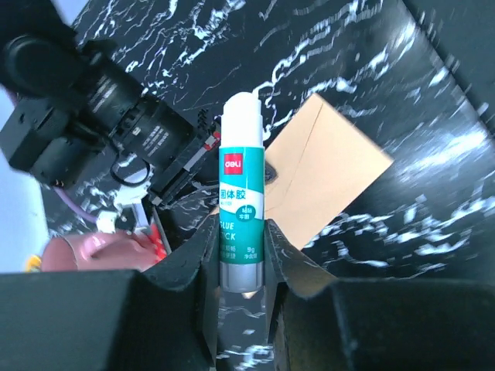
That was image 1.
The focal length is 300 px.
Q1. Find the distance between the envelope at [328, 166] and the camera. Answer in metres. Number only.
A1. 0.309

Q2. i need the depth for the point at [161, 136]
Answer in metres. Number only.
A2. 0.276

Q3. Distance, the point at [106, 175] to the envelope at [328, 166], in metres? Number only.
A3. 0.384

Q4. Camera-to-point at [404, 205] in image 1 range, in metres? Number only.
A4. 0.272

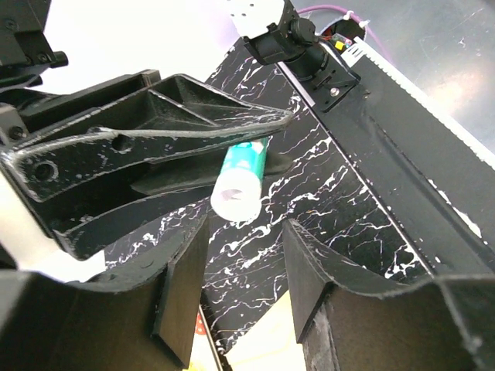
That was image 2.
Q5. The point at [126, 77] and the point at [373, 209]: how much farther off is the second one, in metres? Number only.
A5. 0.247

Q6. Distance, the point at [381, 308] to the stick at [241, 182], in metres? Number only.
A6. 0.084

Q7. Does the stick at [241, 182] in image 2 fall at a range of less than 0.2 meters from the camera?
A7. Yes

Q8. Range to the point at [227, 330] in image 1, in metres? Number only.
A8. 0.367

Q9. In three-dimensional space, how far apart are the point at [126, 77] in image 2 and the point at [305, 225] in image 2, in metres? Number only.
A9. 0.369

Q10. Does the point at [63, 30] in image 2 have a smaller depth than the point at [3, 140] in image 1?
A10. No

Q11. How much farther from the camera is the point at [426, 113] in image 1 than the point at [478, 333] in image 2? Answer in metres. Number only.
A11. 0.236

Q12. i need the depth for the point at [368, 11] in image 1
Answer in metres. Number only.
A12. 0.297

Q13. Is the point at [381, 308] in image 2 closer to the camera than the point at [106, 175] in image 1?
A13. Yes

